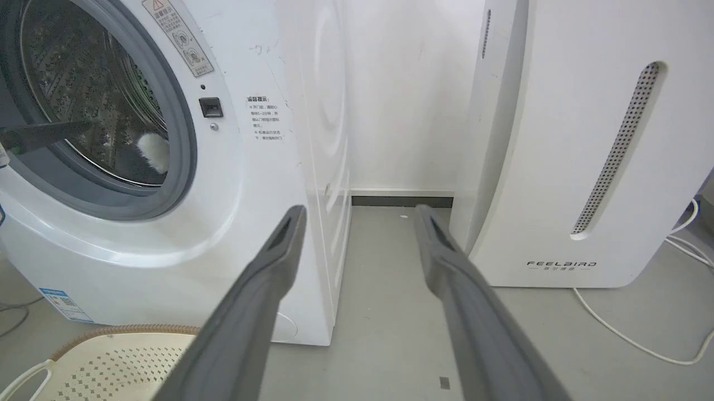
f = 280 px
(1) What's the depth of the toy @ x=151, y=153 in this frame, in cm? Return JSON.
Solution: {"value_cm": 45.7}
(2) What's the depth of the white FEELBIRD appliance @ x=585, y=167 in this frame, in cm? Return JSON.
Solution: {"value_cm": 43.4}
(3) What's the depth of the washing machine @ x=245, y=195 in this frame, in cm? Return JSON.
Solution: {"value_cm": 34.3}
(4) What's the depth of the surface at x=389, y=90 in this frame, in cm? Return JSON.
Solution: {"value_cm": 74.0}
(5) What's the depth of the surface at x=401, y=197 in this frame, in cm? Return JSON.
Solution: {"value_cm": 93.0}
